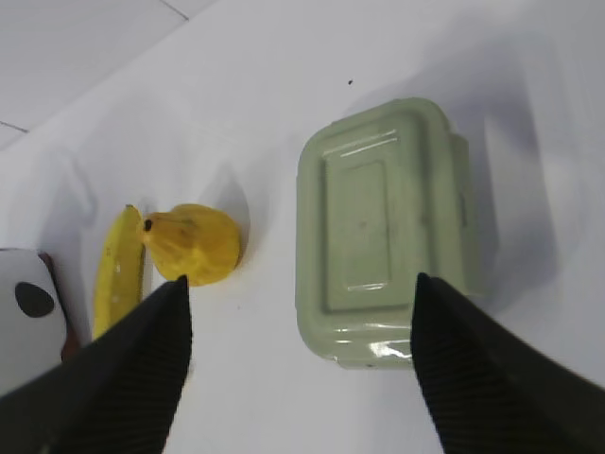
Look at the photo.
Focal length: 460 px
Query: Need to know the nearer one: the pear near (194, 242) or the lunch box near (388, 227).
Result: The lunch box is closest.
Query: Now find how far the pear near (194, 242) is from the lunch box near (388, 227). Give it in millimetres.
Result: About 167 millimetres.
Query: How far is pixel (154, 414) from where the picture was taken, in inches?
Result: Depth: 3.7 inches.
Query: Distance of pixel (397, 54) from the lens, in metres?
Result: Looks like 0.354 metres.
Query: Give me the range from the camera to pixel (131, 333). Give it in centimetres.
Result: About 8.8 centimetres.
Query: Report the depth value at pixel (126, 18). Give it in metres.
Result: 0.554 metres or so.
